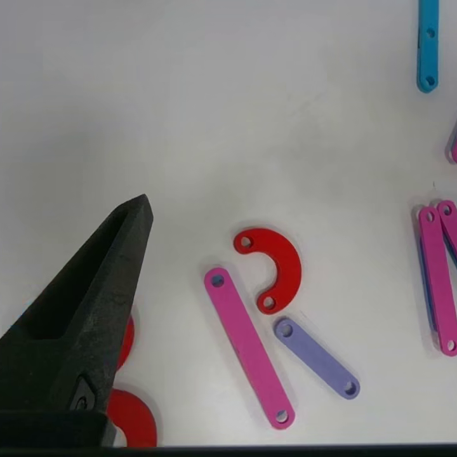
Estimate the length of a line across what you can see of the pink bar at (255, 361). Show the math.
Real size ~ 13.0 cm
Edge pixels: (212, 270), (286, 427)
Size in pixels = sqrt((286 - 212)**2 + (427 - 270)**2) = 174 px
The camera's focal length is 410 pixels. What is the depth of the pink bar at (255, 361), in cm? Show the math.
Distance from the camera = focal length * real size / size in pixels = 410 * 13.0 / 174 = 30.6 cm
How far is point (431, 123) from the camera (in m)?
0.390
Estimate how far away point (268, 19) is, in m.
0.362
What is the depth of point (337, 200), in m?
0.352
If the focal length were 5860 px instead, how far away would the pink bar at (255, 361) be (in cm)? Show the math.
Distance from the camera = focal length * real size / size in pixels = 5860 * 13.0 / 174 = 437.8 cm
